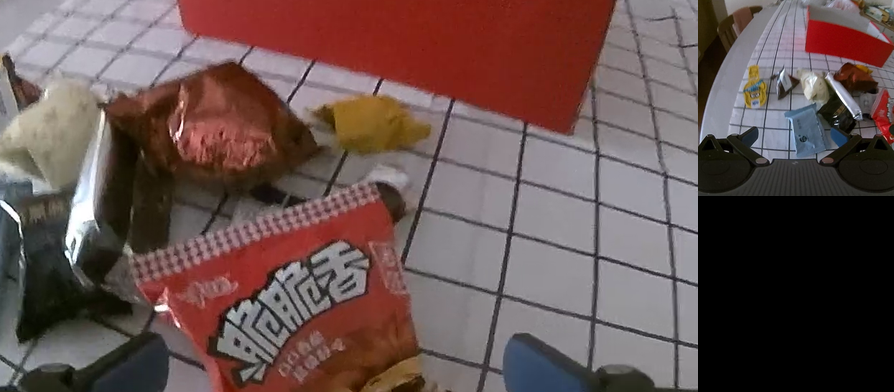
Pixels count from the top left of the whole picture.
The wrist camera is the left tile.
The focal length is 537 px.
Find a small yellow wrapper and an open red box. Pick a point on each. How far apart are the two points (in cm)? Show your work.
Small yellow wrapper: at (375, 123), depth ~ 27.8 cm
Open red box: at (386, 12), depth ~ 29.0 cm
Gap across the image ~ 6.8 cm
Depth gap = 29.0 - 27.8 = 1.2 cm
Total distance = sqrt(gap across the image**2 + depth gap**2) = sqrt(6.8**2 + 1.2**2) = 6.9 cm
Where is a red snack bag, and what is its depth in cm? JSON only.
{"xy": [315, 335], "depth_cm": 17.8}
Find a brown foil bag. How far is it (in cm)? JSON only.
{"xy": [214, 127], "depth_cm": 23.0}
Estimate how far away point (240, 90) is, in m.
0.238
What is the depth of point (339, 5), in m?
0.300
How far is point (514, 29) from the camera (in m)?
0.264
